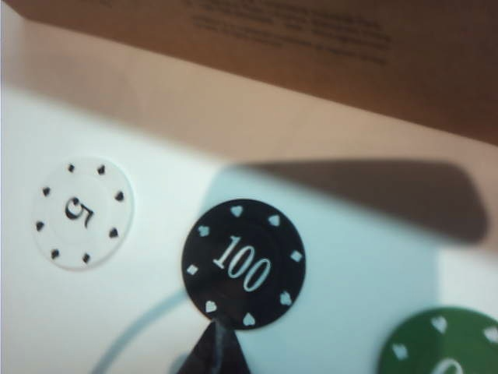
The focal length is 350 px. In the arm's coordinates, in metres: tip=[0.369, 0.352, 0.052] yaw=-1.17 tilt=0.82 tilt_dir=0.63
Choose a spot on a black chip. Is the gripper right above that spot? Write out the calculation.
Black chip: at (243, 264)
Where the gripper would land: (233, 318)
Gap right in the image ≈ 0.003 m
Gap up in the image ≈ 0.016 m
Image right, in the arm's axes = (cos(yaw), sin(yaw)) = (cos(-1.17), sin(-1.17)) = (0.390, -0.921)
Image up, in the arm's axes = (-sin(yaw), cos(yaw)) = (0.921, 0.390)
Move = gap right × image right + gap up × image up = 0.003 × (0.390, -0.921) + 0.016 × (0.921, 0.390) = (0.016, 0.003) m
New position = tip + move = (0.369, 0.352) + (0.016, 0.003) = (0.385, 0.355) m
Distance to move = √(0.016² + 0.003²) = 0.016 m
Lined up (within 0.02 m)? 0.016 < 0.02, so yes
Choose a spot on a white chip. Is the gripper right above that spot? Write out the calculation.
White chip: at (82, 214)
Where the gripper would land: (233, 318)
Gap right in the image ≈ -0.054 m
Gap up in the image ≈ 0.033 m
Image right, in the arm's axes = (cos(yaw), sin(yaw)) = (cos(-1.17), sin(-1.17)) = (0.390, -0.921)
Image up, in the arm's axes = (-sin(yaw), cos(yaw)) = (0.921, 0.390)
Move = gap right × image right + gap up × image up = -0.054 × (0.390, -0.921) + 0.033 × (0.921, 0.390) = (0.009, 0.063) m
New position = tip + move = (0.369, 0.352) + (0.009, 0.063) = (0.378, 0.415) m
Distance to move = √(0.009² + 0.063²) = 0.064 m
Lined up (within 0.02 m)? 0.064 ≥ 0.02, so no
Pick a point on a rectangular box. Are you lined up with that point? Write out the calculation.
Rectangular box: at (327, 54)
Where the gripper would land: (233, 318)
Gap right in the image ≈ 0.031 m
Gap up in the image ≈ 0.071 m
Image right, in the arm's axes = (cos(yaw), sin(yaw)) = (cos(-1.17), sin(-1.17)) = (0.390, -0.921)
Image up, in the arm's axes = (-sin(yaw), cos(yaw)) = (0.921, 0.390)
Move = gap right × image right + gap up × image up = 0.031 × (0.390, -0.921) + 0.071 × (0.921, 0.390) = (0.077, -0.001) m
New position = tip + move = (0.369, 0.352) + (0.077, -0.001) = (0.446, 0.351) m
Distance to move = √(0.077² + (-0.001)²) = 0.077 m
Lined up (within 0.02 m)? 0.077 ≥ 0.02, so no
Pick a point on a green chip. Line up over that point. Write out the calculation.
Green chip: at (443, 343)
Where the gripper would land: (233, 318)
Gap right in the image ≈ 0.058 m
Gap up in the image ≈ -0.003 m
Image right, in the arm's axes = (cos(yaw), sin(yaw)) = (cos(-1.17), sin(-1.17)) = (0.390, -0.921)
Image up, in the arm's axes = (-sin(yaw), cos(yaw)) = (0.921, 0.390)
Move = gap right × image right + gap up × image up = 0.058 × (0.390, -0.921) + (-0.003) × (0.921, 0.390) = (0.020, -0.055) m
New position = tip + move = (0.369, 0.352) + (0.020, -0.055) = (0.389, 0.297) m
Distance to move = √(0.020² + (-0.055)²) = 0.059 m
Lined up before the move (within 0.02 m)? 0.059 ≥ 0.02, so no
